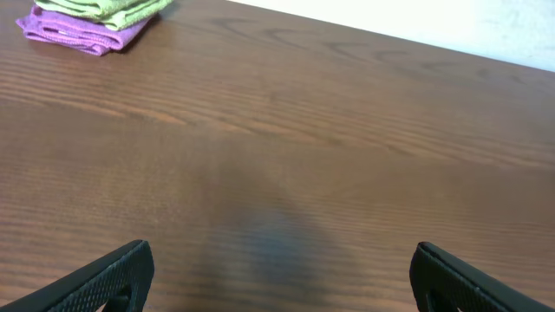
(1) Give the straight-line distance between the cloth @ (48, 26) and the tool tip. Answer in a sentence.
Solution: It measures 400 millimetres.
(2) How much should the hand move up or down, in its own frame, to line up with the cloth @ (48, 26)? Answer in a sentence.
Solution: It's 65 millimetres up.
